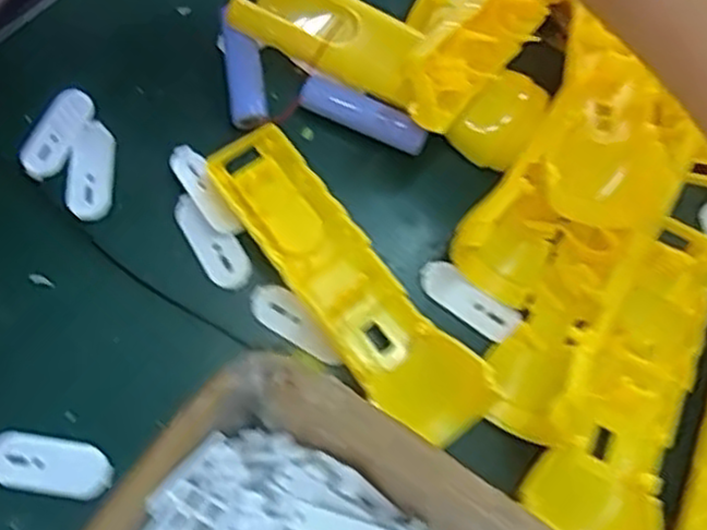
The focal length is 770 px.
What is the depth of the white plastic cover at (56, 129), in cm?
39.1
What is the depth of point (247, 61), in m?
0.394
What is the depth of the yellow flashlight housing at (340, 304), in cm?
35.2
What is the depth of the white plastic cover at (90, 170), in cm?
38.1
